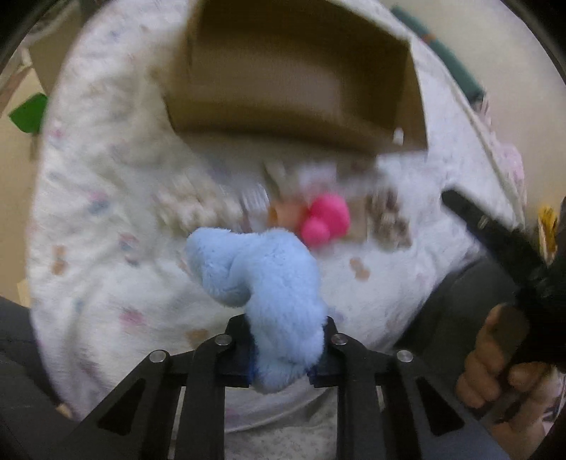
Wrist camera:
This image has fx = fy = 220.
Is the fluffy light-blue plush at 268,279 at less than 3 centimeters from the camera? No
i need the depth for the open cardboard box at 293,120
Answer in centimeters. Looks like 16.2 centimeters.
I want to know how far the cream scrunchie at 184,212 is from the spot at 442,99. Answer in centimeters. Roughly 91.5 centimeters in a straight line.
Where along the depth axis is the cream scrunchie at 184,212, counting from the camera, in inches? Its depth is about 5.9 inches.
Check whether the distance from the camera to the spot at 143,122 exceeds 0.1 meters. Yes
